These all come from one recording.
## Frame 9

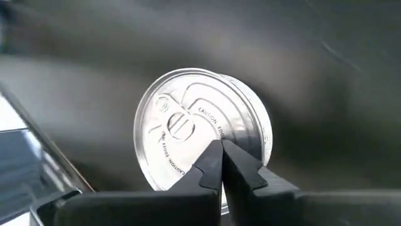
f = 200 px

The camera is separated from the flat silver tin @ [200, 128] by 115 millimetres.
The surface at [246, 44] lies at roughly 131 millimetres from the camera.
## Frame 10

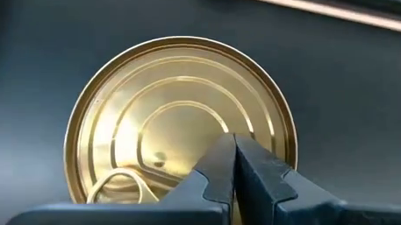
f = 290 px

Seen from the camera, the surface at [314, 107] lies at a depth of 151 millimetres.
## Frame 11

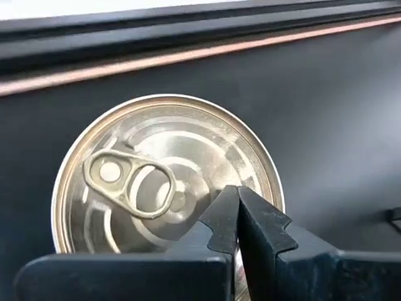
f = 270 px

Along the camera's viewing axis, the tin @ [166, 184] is 115 millimetres out.
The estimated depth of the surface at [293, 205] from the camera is 165 millimetres.
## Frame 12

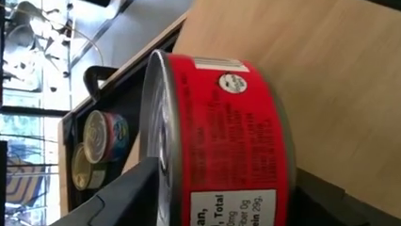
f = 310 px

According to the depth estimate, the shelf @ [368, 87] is 104 millimetres from the camera.
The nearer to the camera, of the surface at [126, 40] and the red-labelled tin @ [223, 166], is the red-labelled tin @ [223, 166].
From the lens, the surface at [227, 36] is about 152 millimetres away.
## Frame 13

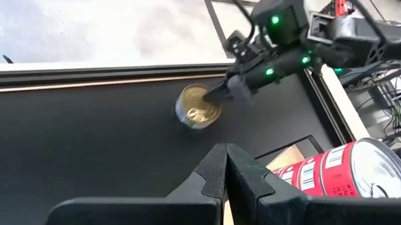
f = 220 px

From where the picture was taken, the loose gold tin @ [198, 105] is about 443 millimetres away.
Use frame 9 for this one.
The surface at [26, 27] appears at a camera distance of 271 millimetres.
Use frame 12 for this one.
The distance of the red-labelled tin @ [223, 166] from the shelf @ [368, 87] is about 61 millimetres.
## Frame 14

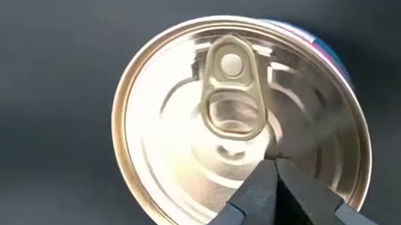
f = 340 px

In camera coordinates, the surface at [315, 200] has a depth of 73 millimetres.
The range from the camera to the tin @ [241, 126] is 111 millimetres.
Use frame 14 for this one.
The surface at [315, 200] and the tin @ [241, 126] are 43 millimetres apart.
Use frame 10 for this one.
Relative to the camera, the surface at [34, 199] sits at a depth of 137 millimetres.
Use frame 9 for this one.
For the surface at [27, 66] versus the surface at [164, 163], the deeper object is the surface at [27, 66].
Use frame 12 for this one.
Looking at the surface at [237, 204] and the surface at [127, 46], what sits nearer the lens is the surface at [237, 204].
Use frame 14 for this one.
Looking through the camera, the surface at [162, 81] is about 119 millimetres away.
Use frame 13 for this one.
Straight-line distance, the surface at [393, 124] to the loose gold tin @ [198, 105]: 2526 millimetres.
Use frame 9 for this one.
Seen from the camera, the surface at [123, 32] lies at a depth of 184 millimetres.
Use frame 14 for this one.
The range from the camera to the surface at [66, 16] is 168 millimetres.
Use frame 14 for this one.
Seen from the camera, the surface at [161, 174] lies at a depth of 127 millimetres.
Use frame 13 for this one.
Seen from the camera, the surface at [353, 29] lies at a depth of 312 millimetres.
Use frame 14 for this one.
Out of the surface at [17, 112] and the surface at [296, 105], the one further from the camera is the surface at [17, 112].
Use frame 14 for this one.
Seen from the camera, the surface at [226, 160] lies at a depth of 116 millimetres.
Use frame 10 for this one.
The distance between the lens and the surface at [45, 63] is 142 millimetres.
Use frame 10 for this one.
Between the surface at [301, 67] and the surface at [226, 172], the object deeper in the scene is the surface at [301, 67].
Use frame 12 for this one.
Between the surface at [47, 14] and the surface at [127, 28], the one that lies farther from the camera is the surface at [47, 14].
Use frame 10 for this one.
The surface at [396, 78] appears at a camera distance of 155 millimetres.
